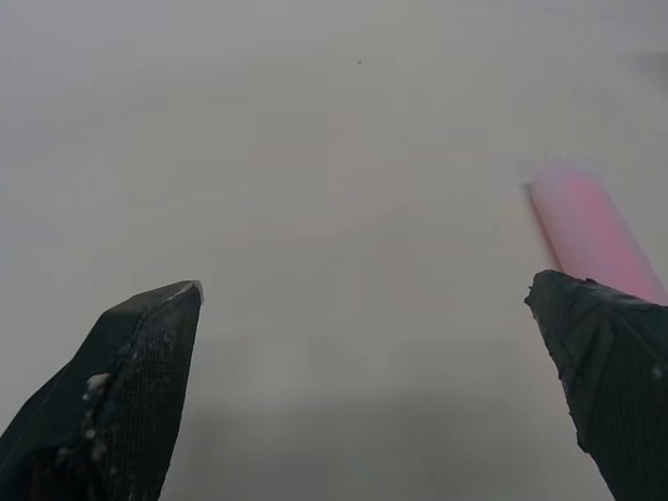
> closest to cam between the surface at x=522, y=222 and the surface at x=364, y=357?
the surface at x=364, y=357
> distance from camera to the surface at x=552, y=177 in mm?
191 millimeters
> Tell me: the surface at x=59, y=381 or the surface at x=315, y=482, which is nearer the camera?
the surface at x=59, y=381
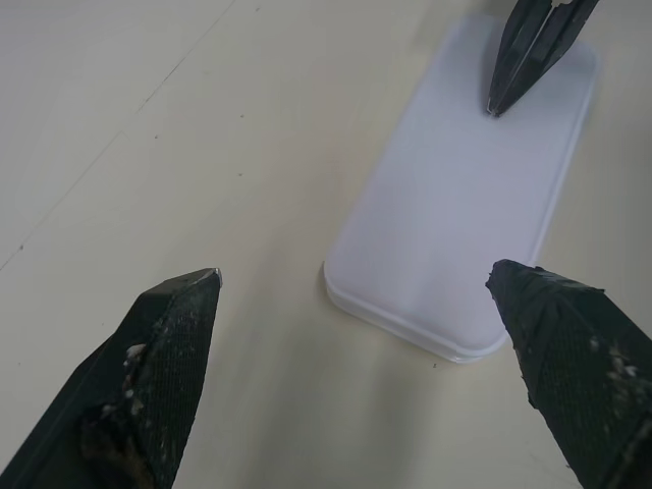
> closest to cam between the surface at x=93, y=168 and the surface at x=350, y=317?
the surface at x=350, y=317
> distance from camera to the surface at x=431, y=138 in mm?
229 millimeters
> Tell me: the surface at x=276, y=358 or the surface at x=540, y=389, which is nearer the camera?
the surface at x=540, y=389
